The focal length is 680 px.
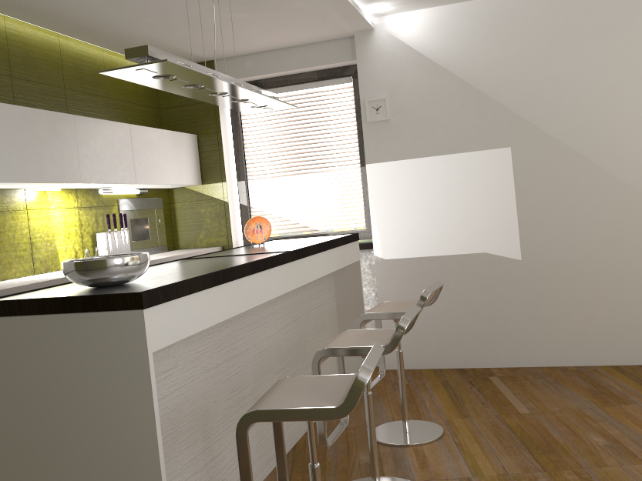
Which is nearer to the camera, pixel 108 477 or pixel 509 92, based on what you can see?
pixel 108 477

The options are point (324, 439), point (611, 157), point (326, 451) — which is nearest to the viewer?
point (324, 439)

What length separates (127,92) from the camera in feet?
18.0

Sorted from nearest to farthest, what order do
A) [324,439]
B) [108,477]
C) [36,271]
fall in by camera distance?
[108,477], [324,439], [36,271]

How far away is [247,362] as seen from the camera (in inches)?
132

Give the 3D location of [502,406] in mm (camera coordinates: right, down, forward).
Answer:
(1126, 1036, 4265)

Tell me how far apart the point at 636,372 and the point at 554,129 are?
180cm

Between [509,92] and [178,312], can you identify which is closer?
[178,312]

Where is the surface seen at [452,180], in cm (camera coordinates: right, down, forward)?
(99, -46, 521)

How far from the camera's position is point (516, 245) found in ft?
16.8

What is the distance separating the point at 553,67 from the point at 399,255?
177cm

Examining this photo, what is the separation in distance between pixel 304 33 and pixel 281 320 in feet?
7.99

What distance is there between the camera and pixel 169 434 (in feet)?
8.49

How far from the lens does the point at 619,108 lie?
15.9 feet

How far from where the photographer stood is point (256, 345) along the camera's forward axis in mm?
3471

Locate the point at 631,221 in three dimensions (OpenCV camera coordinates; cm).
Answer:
(220, -14, 488)

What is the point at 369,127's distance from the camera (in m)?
5.35

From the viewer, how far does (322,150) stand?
5782 millimetres

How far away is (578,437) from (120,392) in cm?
255

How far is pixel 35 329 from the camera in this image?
2.22 m

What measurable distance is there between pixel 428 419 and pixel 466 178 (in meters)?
1.92

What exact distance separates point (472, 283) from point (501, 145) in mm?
1054

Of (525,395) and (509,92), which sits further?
(509,92)
